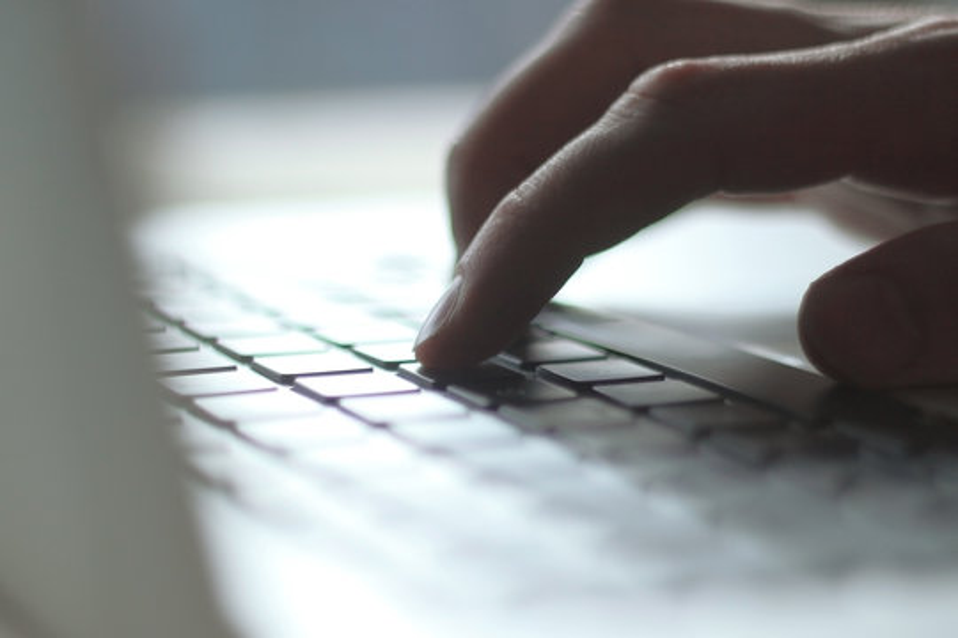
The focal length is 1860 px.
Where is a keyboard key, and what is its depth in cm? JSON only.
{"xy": [306, 431], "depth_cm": 25.7}
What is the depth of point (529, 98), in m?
0.45
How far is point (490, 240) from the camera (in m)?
0.33
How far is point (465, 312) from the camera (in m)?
0.31
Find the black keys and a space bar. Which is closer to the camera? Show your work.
Black keys: at (566, 415), depth ≈ 26.9 cm
Space bar: at (701, 362), depth ≈ 30.8 cm
Comparison: 26.9 < 30.8
Answer: black keys
